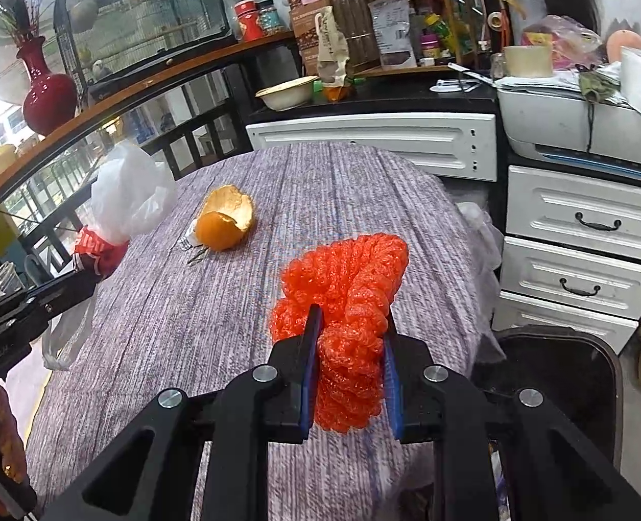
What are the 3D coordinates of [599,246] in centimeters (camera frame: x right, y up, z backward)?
(60.0, 1.7, -48.0)

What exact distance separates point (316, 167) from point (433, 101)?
0.978 ft

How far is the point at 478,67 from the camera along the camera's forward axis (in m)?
0.645

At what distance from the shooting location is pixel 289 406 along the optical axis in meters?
0.073

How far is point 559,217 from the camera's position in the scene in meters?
0.519

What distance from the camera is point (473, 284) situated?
233 millimetres

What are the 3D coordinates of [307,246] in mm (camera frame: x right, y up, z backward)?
(-14, 14, -338)

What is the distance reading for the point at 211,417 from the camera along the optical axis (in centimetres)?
7.1

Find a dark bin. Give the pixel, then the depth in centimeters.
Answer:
(554, 366), 33.9 centimeters

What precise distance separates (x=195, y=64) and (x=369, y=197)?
2.622ft

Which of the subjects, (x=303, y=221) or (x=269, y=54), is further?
(x=269, y=54)

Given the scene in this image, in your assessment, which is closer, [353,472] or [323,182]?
[353,472]

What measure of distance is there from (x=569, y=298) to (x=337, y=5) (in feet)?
3.346

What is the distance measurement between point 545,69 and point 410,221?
45.8cm

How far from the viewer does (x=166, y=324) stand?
0.998ft

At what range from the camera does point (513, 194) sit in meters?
0.564

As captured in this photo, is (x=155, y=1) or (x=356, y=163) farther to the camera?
(x=155, y=1)

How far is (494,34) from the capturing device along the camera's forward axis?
586mm
